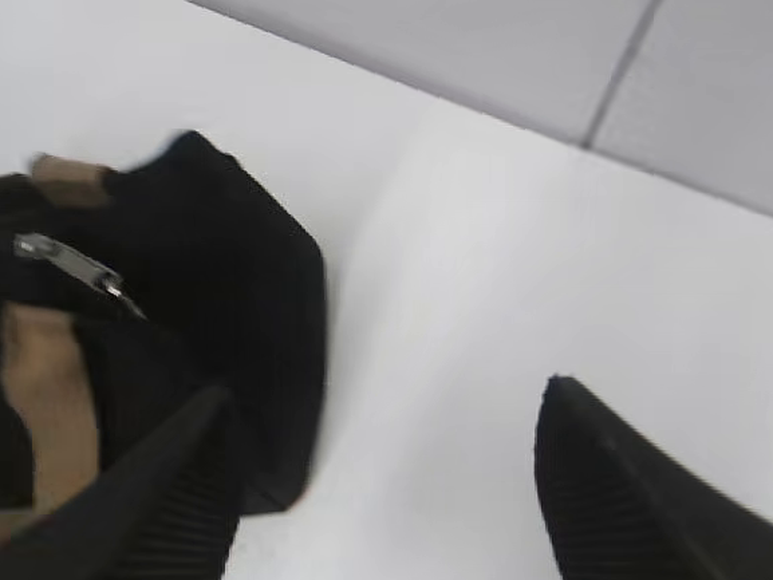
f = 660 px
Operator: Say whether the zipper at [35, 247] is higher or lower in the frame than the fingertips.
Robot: higher
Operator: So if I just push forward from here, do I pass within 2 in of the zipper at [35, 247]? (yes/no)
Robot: no
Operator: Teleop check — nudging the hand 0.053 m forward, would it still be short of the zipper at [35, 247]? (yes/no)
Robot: yes
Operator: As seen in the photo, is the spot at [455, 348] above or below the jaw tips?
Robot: above
